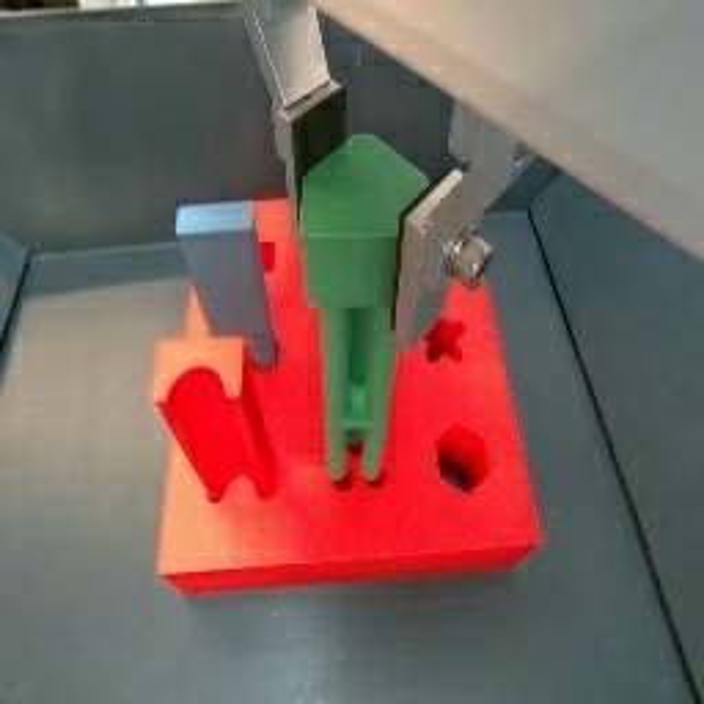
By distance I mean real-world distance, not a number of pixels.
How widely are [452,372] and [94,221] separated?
339 mm

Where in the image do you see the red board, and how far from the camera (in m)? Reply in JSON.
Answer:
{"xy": [303, 540], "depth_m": 0.257}

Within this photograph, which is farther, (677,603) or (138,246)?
(138,246)

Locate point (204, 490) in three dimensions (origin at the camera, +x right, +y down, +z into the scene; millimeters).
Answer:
(-87, 66, 268)

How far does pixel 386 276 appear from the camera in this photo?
14.6cm

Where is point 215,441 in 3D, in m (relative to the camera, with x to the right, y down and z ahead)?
(-0.069, 0.036, 0.230)

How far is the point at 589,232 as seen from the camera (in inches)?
14.94

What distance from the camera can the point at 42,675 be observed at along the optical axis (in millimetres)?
270

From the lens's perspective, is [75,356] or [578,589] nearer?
[578,589]

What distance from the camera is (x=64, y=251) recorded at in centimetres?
41.2

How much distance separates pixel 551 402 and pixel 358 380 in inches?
8.23

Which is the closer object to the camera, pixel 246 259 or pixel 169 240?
pixel 246 259

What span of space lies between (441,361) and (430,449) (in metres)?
0.052

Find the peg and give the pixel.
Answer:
(358,345)

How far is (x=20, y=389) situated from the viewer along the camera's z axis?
0.352 metres

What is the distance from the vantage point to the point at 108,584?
29.2cm

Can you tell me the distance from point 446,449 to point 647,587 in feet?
0.503

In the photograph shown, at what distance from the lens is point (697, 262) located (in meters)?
0.311

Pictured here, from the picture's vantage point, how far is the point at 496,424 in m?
0.288
